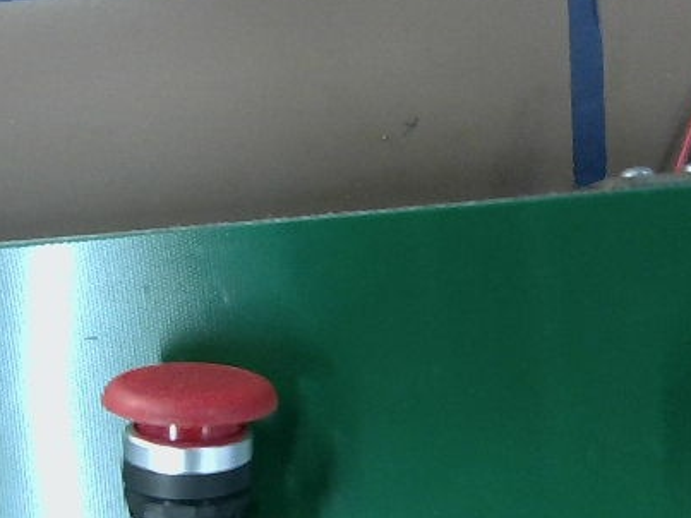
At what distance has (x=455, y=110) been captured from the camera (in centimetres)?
26.4

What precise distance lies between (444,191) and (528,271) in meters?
0.076

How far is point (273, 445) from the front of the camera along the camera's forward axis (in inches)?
7.72

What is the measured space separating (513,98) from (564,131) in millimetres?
19

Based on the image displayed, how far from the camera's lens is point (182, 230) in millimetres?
197

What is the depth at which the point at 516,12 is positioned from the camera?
0.263 meters

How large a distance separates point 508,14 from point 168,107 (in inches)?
4.52

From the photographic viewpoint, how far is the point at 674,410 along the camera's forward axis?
0.190 m

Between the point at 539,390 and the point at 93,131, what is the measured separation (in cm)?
17.1

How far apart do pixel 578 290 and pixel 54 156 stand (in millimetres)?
180

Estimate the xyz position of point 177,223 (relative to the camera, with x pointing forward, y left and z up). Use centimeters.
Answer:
(26.8, 5.7, 1.2)

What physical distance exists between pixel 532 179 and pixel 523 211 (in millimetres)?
73

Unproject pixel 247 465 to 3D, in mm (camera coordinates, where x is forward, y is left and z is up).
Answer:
(187, 23, -49)

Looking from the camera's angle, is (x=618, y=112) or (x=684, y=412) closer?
(x=684, y=412)

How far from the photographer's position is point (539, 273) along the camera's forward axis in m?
0.192

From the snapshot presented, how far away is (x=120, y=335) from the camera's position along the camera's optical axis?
0.199 meters

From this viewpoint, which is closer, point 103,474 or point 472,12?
point 103,474

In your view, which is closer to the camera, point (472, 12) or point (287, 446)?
point (287, 446)

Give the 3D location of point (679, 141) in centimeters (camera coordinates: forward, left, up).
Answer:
(25.9, -10.5, 3.7)

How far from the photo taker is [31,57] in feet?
0.894

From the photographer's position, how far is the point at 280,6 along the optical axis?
0.268 metres
